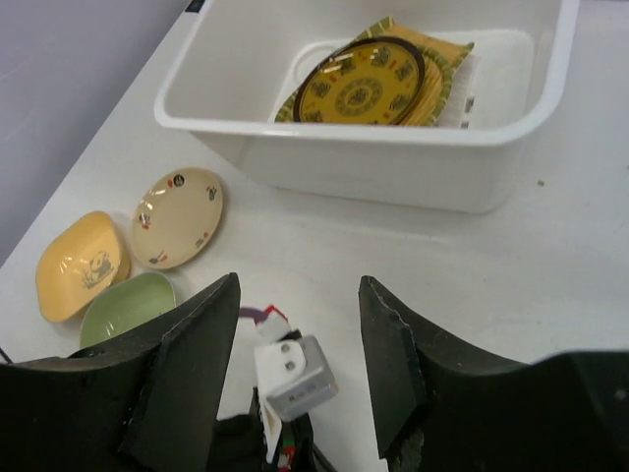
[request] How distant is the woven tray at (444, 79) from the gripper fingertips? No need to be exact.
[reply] Approximately 306 millimetres.
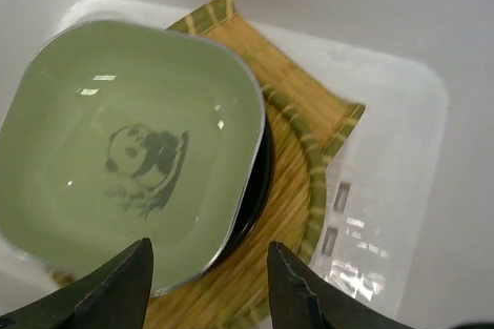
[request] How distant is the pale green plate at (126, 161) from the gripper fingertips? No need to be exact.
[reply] Approximately 122 millimetres.
